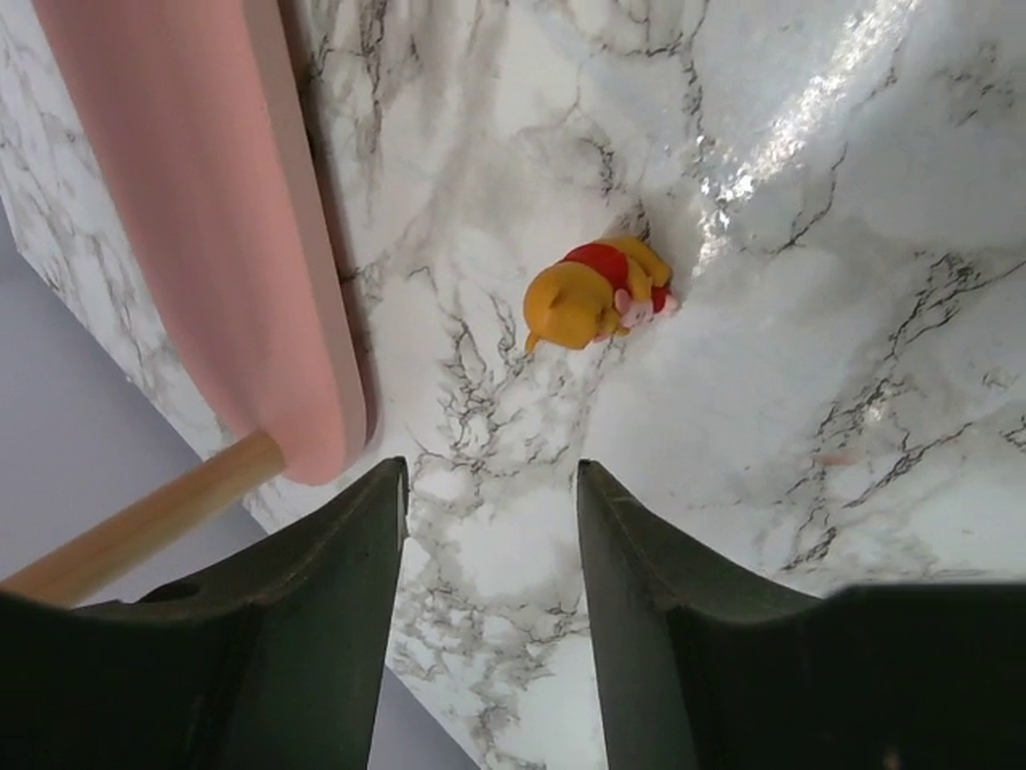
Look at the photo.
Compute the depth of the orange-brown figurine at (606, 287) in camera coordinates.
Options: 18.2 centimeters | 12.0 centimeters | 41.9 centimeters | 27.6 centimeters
18.2 centimeters
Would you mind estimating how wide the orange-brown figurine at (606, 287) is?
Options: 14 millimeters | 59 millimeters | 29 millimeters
29 millimeters
